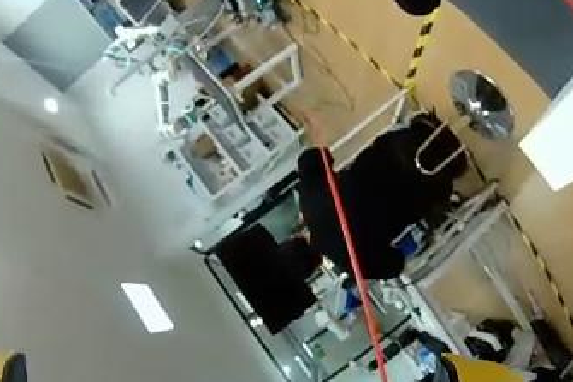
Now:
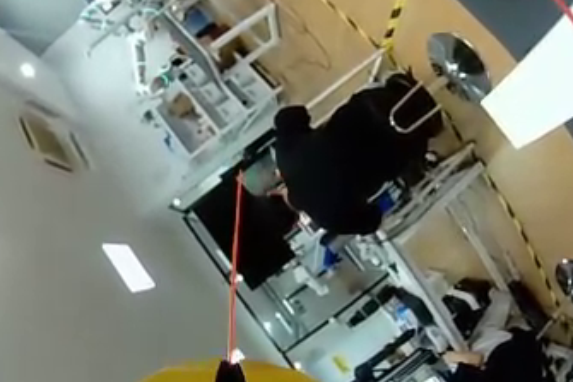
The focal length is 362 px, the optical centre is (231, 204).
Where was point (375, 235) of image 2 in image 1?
[399, 279]
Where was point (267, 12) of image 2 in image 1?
[290, 53]
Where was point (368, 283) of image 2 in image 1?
[389, 326]
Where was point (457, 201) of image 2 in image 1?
[480, 241]
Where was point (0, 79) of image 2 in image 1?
[24, 112]
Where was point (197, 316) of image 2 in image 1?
[215, 357]
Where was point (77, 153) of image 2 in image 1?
[99, 191]
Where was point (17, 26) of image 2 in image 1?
[42, 60]
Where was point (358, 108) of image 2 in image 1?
[383, 149]
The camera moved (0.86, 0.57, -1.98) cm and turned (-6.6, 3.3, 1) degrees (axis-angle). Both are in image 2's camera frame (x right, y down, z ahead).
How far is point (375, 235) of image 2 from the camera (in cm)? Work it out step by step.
In image 1: (399, 279)
Lens distortion: too large to triangulate
Estimated depth ≈ 169.5 cm
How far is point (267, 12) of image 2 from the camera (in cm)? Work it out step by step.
In image 1: (290, 53)
Lens distortion: too large to triangulate
Estimated depth ≈ 270.6 cm
